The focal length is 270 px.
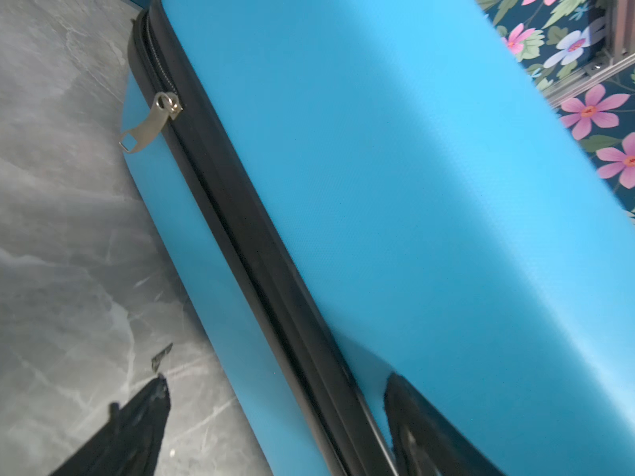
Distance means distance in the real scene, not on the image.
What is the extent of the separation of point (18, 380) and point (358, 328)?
0.178 m

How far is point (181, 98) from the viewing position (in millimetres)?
116

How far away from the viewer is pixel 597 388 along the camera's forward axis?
0.076m

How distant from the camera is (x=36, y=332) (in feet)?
0.426

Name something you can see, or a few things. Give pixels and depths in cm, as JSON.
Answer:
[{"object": "blue shell", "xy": [409, 185], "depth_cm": 8.3}]

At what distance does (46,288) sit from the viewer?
5.48 inches

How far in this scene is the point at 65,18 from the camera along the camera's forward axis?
207mm

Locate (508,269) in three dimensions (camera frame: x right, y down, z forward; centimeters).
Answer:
(4.9, 0.8, 7.8)

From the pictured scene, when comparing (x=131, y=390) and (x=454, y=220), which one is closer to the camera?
(x=454, y=220)

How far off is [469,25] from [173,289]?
217 millimetres

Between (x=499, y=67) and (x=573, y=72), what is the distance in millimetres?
761

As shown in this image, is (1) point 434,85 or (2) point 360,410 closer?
(1) point 434,85

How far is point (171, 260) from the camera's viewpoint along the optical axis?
201 mm

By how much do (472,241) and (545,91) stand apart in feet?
2.646

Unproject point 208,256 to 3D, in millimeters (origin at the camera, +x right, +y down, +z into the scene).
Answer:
(-64, 10, 147)

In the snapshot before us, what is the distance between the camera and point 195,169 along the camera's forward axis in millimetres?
121

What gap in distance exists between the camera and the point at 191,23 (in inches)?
4.28

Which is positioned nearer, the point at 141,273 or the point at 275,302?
the point at 275,302
